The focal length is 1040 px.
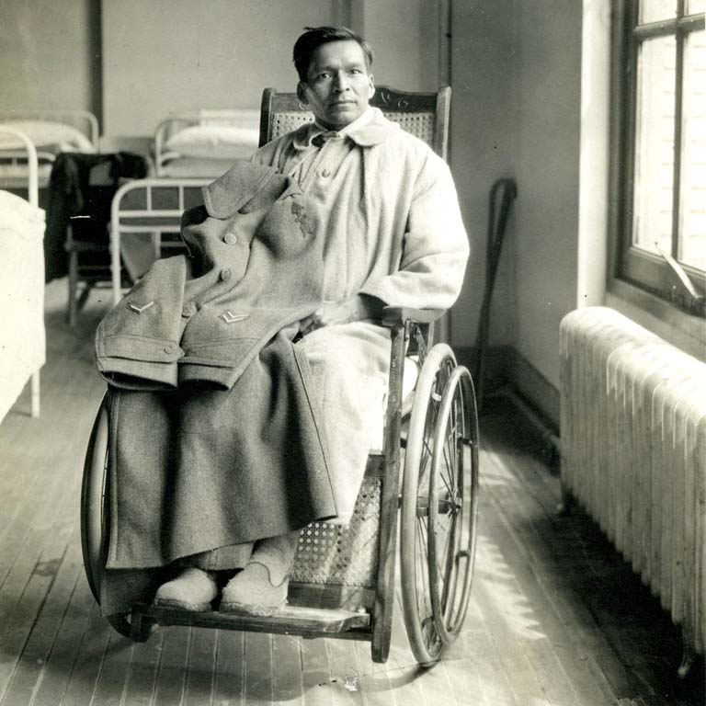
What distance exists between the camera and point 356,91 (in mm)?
2500

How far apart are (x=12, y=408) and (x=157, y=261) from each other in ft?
7.31

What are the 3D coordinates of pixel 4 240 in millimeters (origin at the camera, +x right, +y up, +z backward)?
(-1142, 369, -3402)

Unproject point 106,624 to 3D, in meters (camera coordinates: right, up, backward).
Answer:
(-0.57, -0.63, -2.41)

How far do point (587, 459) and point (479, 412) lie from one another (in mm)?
1416

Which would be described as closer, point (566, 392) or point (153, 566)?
point (153, 566)

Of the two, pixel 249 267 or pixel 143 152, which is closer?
pixel 249 267

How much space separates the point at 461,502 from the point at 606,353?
54 centimetres

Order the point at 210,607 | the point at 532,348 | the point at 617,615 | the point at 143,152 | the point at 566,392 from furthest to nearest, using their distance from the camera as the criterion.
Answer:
the point at 143,152 → the point at 532,348 → the point at 566,392 → the point at 617,615 → the point at 210,607

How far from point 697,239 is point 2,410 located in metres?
2.04

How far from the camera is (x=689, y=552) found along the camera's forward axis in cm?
204

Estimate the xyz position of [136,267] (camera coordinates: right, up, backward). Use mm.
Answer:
(-1090, 433, -5230)

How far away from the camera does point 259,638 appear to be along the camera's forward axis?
2.35 metres

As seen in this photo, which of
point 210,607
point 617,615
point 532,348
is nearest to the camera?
point 210,607

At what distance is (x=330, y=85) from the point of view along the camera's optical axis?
2486 millimetres

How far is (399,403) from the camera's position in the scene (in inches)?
80.4

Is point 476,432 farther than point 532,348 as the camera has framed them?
No

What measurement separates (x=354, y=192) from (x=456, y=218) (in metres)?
0.25

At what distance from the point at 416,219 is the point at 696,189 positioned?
833 millimetres

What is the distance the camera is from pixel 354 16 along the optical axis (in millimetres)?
5895

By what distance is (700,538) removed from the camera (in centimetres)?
197

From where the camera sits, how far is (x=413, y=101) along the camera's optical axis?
2781mm

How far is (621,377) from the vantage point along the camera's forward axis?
2.44 m
